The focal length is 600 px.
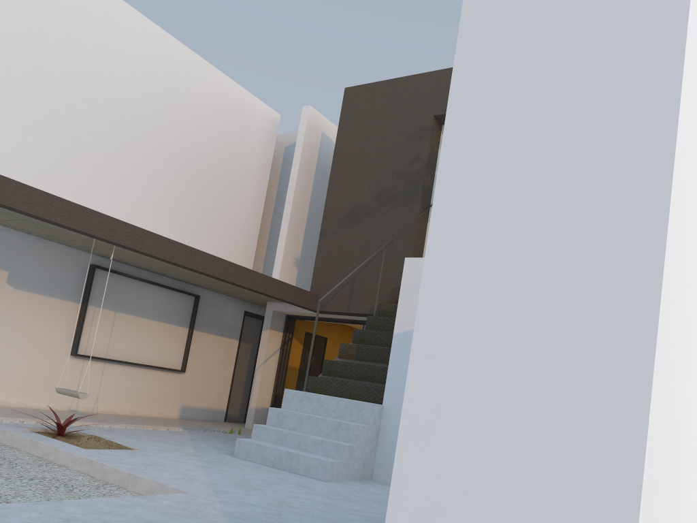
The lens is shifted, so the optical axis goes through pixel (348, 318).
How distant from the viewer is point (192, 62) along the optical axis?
960cm

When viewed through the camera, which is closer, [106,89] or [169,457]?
[169,457]

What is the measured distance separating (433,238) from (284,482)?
3.90 m

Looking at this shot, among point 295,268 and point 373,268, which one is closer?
point 373,268

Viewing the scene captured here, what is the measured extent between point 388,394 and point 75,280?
4868 mm

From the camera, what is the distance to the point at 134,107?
8786 millimetres

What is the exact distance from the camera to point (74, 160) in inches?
318

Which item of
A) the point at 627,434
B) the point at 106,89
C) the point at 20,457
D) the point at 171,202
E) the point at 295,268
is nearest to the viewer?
the point at 627,434

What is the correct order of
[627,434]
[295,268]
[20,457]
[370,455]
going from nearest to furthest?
[627,434] → [20,457] → [370,455] → [295,268]

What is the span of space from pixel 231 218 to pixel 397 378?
5735 millimetres

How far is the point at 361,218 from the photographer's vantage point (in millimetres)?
9247

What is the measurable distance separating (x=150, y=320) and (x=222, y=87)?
413 cm

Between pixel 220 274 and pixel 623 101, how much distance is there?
6932mm

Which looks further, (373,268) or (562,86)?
(373,268)

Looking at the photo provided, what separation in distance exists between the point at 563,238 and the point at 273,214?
36.2ft

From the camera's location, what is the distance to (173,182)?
9432 millimetres

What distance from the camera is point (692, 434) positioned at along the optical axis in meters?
1.78

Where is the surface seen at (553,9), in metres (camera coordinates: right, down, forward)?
(0.44, -0.67, 1.30)

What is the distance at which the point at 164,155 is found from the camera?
9.26 m

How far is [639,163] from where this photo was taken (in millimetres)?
1141

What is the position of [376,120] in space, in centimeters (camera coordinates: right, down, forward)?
(43, -312, 946)

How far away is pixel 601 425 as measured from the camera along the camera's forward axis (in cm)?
109

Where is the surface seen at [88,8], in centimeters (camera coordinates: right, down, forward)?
(-351, -418, 812)
